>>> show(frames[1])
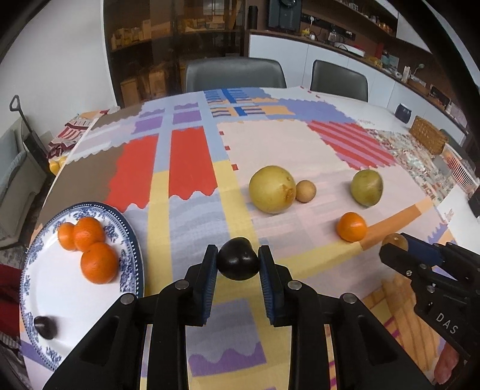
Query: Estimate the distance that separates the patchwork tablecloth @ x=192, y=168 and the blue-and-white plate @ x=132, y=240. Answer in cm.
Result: 12.6
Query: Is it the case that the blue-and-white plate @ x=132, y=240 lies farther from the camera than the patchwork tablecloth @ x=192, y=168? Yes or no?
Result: No.
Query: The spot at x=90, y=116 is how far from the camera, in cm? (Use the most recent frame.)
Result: 92.0
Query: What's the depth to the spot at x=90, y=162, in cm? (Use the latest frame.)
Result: 25.9
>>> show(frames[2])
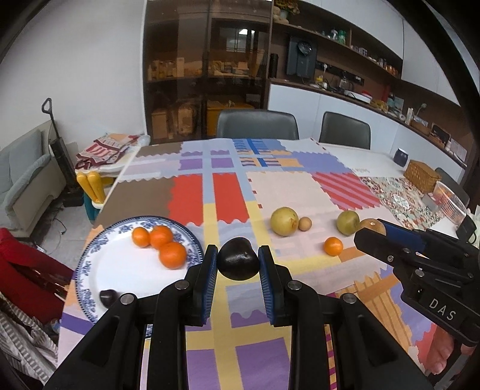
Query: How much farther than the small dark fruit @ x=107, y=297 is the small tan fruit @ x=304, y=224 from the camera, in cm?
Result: 14.5
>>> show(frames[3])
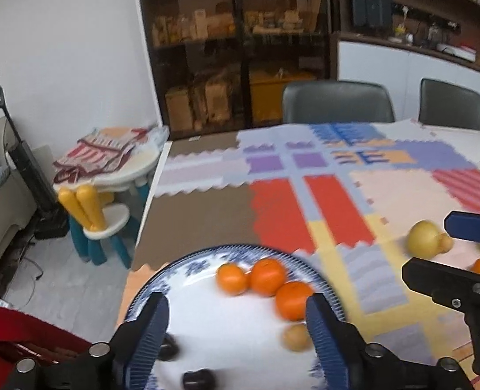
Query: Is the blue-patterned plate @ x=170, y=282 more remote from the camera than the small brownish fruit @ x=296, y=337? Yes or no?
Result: Yes.
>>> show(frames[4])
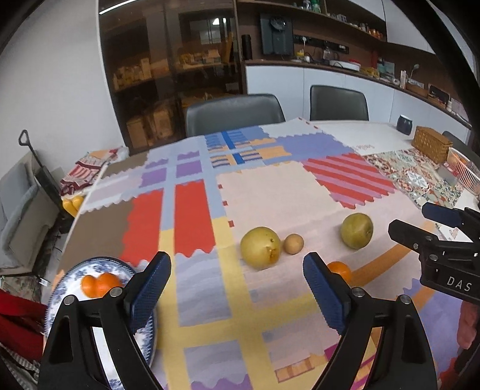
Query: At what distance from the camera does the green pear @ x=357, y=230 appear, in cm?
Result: 19.8
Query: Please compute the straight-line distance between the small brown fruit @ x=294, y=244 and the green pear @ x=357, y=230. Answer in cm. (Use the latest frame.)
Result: 8.4
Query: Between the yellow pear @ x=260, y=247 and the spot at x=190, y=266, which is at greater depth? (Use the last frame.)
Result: spot at x=190, y=266
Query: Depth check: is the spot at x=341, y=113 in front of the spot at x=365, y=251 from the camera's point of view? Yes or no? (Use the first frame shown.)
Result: No.
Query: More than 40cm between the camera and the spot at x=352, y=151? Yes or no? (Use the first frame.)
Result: No.
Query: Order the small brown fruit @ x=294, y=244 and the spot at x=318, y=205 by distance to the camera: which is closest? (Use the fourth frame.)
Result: small brown fruit @ x=294, y=244
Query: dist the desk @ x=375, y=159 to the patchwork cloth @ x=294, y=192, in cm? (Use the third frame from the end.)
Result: 65.4
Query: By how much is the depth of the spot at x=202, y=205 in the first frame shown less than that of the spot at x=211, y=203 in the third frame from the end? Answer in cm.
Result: 16.9
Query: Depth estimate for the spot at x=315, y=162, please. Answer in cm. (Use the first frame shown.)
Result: 26.3
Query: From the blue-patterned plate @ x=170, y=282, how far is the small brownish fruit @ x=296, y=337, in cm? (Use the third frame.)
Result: 14.9
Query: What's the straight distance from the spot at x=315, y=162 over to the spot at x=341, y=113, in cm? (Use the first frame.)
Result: 31.8
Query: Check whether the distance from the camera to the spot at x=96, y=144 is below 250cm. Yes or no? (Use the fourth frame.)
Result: Yes.
